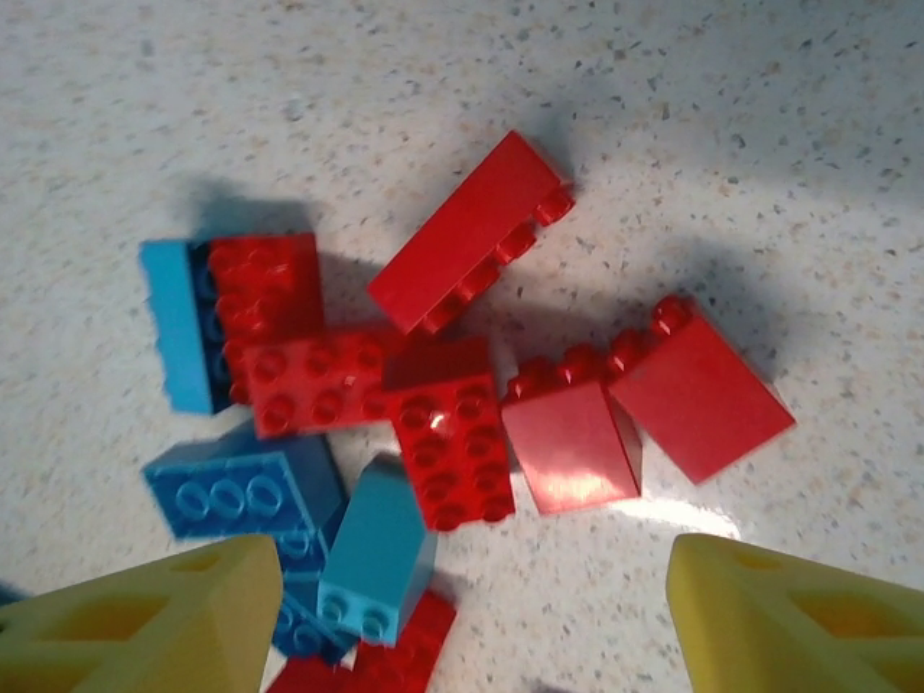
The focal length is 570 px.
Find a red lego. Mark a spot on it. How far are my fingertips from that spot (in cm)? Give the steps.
Where the fingertips would meet: at (472, 562), depth ≈ 9.3 cm
Red lego: at (438, 383), depth ≈ 15.9 cm
Forward = object depth - fingertip depth = 15.9 - 9.3 = 6.6 cm
Right of the fingertips ≈ -0.9 cm
Down from the fingertips ≈ -2.6 cm
Total distance = sqrt(forward^2 + right^2 + down^2) = sqrt(6.6^2 + (-0.9)^2 + (-2.6)^2) = 7.2 cm
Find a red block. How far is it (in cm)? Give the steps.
Location: (482, 227)
Edges: (391, 319), (547, 163)
Size in pixels = sqrt((547 - 391)^2 + (319 - 163)^2) = 221 px
True size ≈ 6.3 cm
Depth = focal length * true size / size in pixels = 570 * 6.3 / 221 = 16.2 cm
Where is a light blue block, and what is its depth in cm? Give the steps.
Location: (191, 340)
Edges: (170, 239), (204, 414)
Size in pixels = sqrt((204 - 170)^2 + (414 - 239)^2) = 178 px
True size ≈ 6.2 cm
Depth = focal length * true size / size in pixels = 570 * 6.2 / 178 = 19.9 cm
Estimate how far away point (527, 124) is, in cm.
17.4
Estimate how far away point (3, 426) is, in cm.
29.2
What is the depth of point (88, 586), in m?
0.07
